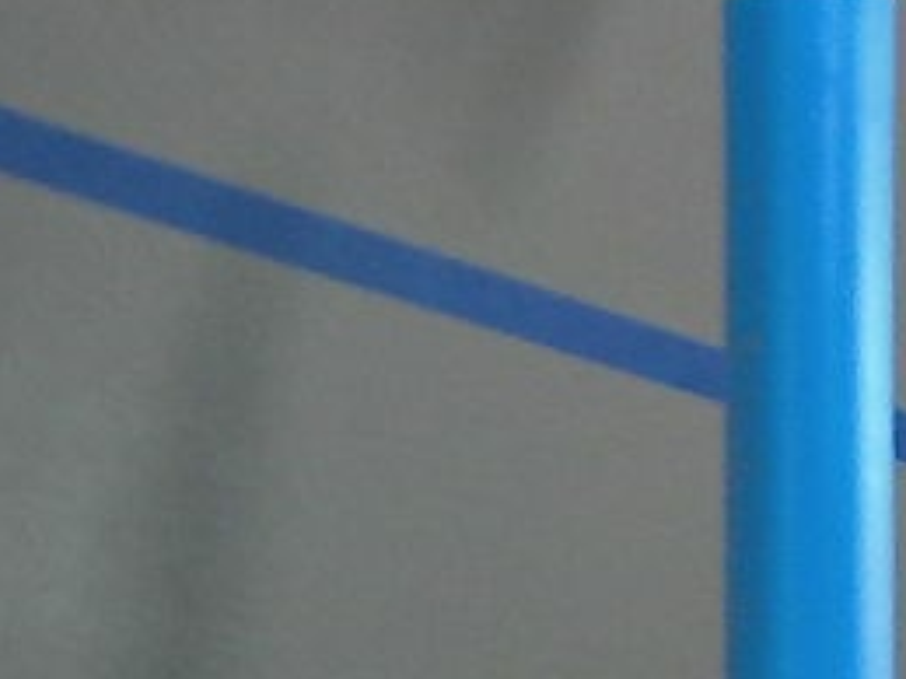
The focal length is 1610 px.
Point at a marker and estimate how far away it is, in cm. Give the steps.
Pixel: (809, 1)
Edges: (729, 470), (890, 470)
Size in the image = 890 - 729 = 161 px
Real size ~ 1.3 cm
Depth = focal length * real size / size in the image = 1610 * 1.3 / 161 = 13.0 cm
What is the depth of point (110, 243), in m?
0.267
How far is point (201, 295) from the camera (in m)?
0.274
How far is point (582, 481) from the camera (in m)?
0.308
